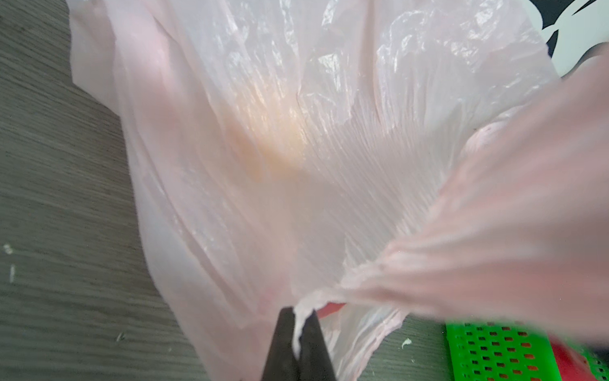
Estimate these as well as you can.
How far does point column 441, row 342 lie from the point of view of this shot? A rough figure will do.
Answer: Point column 441, row 342 sits about 31 cm away.
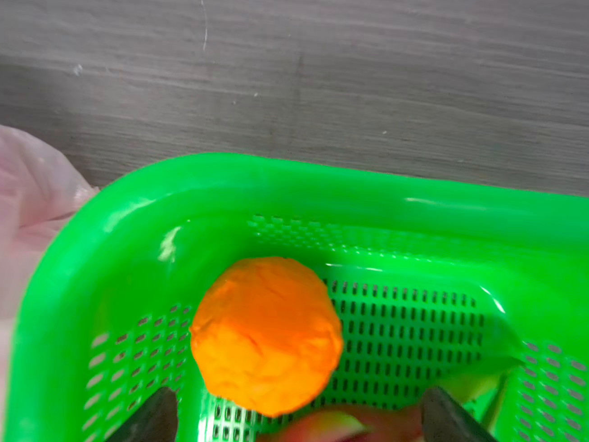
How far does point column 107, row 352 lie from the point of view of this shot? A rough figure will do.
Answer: Point column 107, row 352 sits about 12 cm away.
